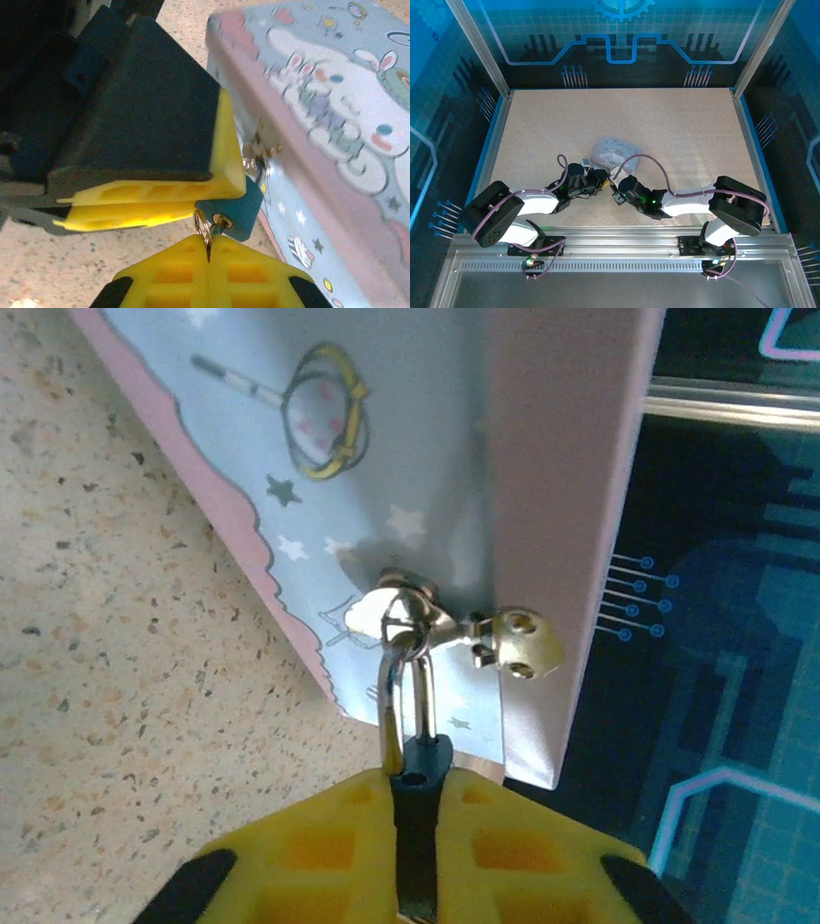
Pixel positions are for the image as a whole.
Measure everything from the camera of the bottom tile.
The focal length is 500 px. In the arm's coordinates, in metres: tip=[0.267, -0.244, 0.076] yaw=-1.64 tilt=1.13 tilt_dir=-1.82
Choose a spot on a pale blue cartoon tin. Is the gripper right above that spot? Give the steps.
Pale blue cartoon tin: pixel (422, 463)
Going straight down, the gripper lands at: (168, 690)
Error right in the picture: about 0.011 m
Error up in the picture: about 0.060 m
Picture right, in the arm's axes = (cos(yaw), sin(yaw)) = (cos(-1.64), sin(-1.64)) = (-0.069, -0.998)
Picture up, in the arm's axes = (-sin(yaw), cos(yaw)) = (0.998, -0.069)
Move = error right * picture right + error up * picture up = 0.011 * (-0.069, -0.998) + 0.060 * (0.998, -0.069) = (0.059, -0.015) m
New position = tip + move = (0.267, -0.244) + (0.059, -0.015) = (0.326, -0.259) m
Length of the move = sqrt(0.059^2 + (-0.015)^2) = 0.061 m
Lined up (within 0.02 m)? 0.061 >= 0.02, so no
